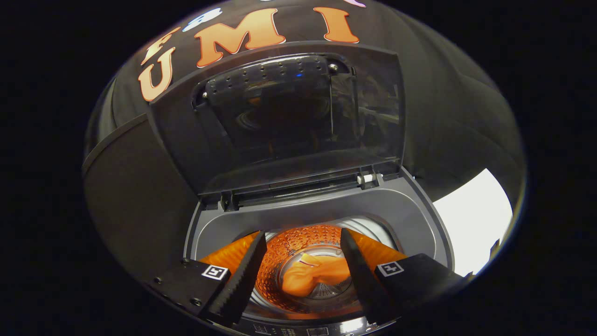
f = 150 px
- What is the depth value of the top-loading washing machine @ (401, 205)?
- Around 198 mm.
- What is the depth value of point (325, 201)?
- Around 223 mm.
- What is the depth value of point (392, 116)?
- Around 195 mm.
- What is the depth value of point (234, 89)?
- Around 154 mm.
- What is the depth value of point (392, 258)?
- Around 74 mm.
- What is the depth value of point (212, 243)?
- Around 192 mm.
